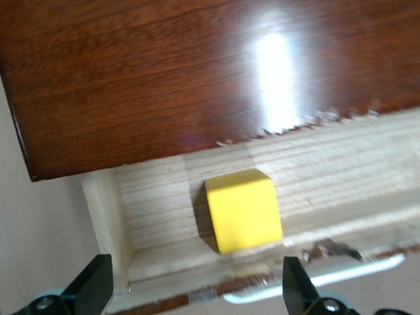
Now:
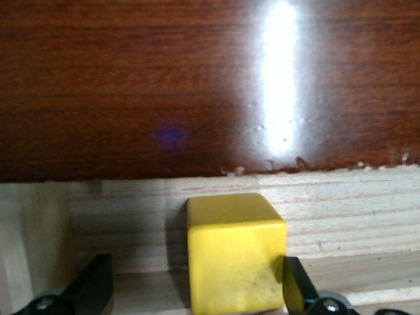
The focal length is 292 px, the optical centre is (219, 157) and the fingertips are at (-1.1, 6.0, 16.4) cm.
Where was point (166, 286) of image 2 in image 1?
[199, 244]
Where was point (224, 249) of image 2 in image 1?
[234, 203]
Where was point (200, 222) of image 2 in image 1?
[214, 188]
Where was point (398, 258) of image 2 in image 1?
[371, 202]
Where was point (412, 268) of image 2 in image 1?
[380, 204]
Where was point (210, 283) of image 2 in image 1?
[229, 228]
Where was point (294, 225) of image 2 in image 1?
[286, 188]
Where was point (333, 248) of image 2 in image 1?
[319, 201]
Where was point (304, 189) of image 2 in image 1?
[289, 160]
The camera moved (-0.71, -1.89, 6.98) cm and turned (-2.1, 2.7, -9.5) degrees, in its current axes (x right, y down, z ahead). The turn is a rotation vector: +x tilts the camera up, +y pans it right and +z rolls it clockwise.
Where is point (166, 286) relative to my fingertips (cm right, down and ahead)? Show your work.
Same point in image 1: (199, 244)
Lens distortion: small
Without the rotation = (199, 244) rotated by (2.1, -2.7, 9.5) degrees = (172, 227)
Parallax in y = 227 - 286 = -59 px
Pixels from centre = 227 - 157 = 70 px
Depth = (focal length × move down - pixels from centre × move ahead) / parallax = (292 × (-1.89) - 70 × 6.98) / (-59) = (-551.88 - 488.6) / (-59) = -1040.48 / (-59) = 17.6 cm
Right of the camera = (x - centre x) × depth / focal length = (166 - 219) × 17.6 / 292 = -3.2 cm
Down from the camera = (y - centre y) × depth / focal length = (286 - 157) × 17.6 / 292 = 7.8 cm
From the fingertips = (right, down, depth) - fingertips = (-3.2, 7.8, 17.6) - (-1.1, 6.0, 16.4) = (-2.1, 1.8, 1.2) cm
Would closing now pinch that exact spot? no
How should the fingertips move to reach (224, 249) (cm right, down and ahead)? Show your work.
Same point in image 1: (234, 203)
Lens distortion: small
Without the rotation = (234, 203) rotated by (2.1, -2.7, 9.5) degrees = (213, 193)
Parallax in y = 193 - 249 = -56 px
Pixels from centre = 193 - 157 = 36 px
Depth = (focal length × move down - pixels from centre × move ahead) / parallax = (292 × (-1.89) - 36 × 6.98) / (-56) = (-551.88 - 251.28) / (-56) = -803.16 / (-56) = 14.3 cm
Right of the camera = (x - centre x) × depth / focal length = (224 - 219) × 14.3 / 292 = 0.2 cm
Down from the camera = (y - centre y) × depth / focal length = (249 - 157) × 14.3 / 292 = 4.5 cm
From the fingertips = (right, down, depth) - fingertips = (0.2, 4.5, 14.3) - (-1.1, 6.0, 16.4) = (1.3, -1.5, -2.1) cm
Would closing now pinch that exact spot? maybe
